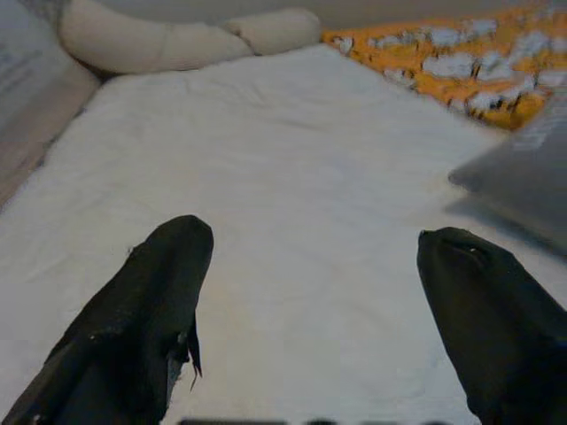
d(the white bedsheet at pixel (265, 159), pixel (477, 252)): 0.485 m
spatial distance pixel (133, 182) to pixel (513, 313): 0.536 m
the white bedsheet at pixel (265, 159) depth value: 0.549 m
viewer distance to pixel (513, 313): 0.065 m
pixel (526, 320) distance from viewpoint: 0.062 m
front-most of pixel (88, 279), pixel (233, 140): pixel (88, 279)
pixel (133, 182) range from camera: 0.528 m
